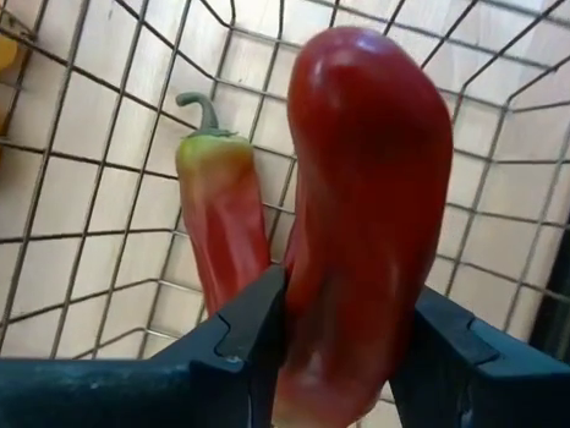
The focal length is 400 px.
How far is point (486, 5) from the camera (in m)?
0.217
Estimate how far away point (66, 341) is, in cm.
23.1
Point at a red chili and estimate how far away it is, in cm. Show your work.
Position in the image: (217, 166)
Endpoints: (182, 206), (259, 193)
Size in pixels = √((259 - 182)² + (206 - 193)²) = 78 px
Actual size ≈ 3.8 cm
Depth = focal length × actual size / size in pixels = 400 × 3.8 / 78 = 19.5 cm
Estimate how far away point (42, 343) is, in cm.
23.1
